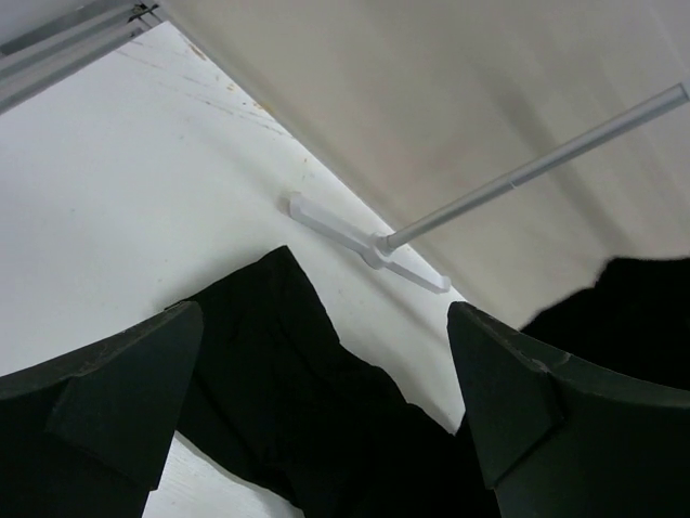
Operator: The spot at column 441, row 415 is further than the spot at column 189, row 282 by how much? Use inches. Just the number.
Robot: 7.4
Operator: Which one is closer up, the spot at column 113, row 256 or the spot at column 531, row 479?
Robot: spot at column 531, row 479
Operator: Tell me which of the spot at column 313, row 225 and the spot at column 578, row 395 is more distant from the lens.
Robot: spot at column 313, row 225
Operator: Say the depth of the spot at column 319, row 234. Use inches. Just the number.
Robot: 25.0
Operator: Straight-line distance, the spot at column 189, row 282 to the spot at column 319, row 234? Use inches. Just the number.
Robot: 8.9
